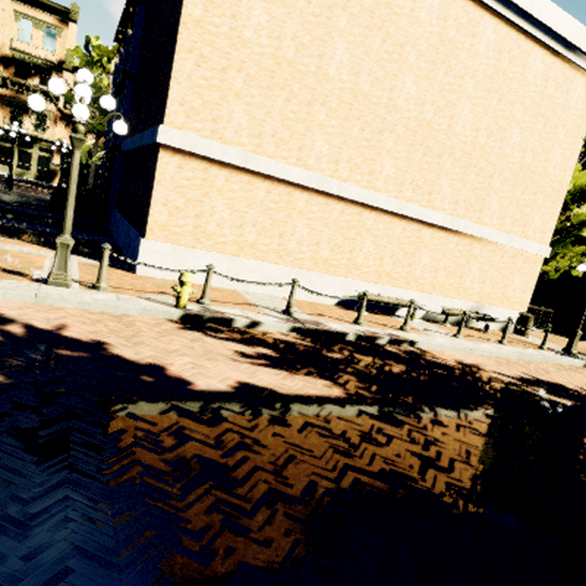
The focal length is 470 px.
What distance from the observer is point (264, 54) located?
11951mm

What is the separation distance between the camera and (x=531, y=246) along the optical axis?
17.0 meters

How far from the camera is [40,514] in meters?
3.16

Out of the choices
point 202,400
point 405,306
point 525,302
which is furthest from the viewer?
point 525,302

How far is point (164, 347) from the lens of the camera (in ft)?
23.4

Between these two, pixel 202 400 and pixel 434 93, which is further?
pixel 434 93

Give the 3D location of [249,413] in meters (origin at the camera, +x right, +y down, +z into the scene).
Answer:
(-0.49, 1.43, 5.44)

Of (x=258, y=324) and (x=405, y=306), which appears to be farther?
(x=405, y=306)

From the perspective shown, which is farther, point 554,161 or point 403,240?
point 554,161

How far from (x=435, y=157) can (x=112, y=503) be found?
1378cm

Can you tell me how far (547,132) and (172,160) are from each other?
12757mm

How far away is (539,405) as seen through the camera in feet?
28.3

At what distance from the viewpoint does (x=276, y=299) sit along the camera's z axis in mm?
12709

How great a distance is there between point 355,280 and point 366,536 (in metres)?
11.0

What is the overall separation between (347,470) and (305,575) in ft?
5.24

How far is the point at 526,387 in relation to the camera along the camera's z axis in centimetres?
981

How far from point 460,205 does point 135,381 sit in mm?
12840

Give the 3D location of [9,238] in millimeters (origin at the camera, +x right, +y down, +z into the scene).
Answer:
(-7212, -1344, 12795)

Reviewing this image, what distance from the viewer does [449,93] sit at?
46.7ft

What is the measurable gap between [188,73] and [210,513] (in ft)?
34.3

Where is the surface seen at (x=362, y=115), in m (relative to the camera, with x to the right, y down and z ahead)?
(1.99, -4.88, 13.30)

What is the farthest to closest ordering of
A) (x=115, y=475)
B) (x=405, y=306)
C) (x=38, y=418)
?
(x=405, y=306), (x=38, y=418), (x=115, y=475)

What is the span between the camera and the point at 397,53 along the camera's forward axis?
1330 cm
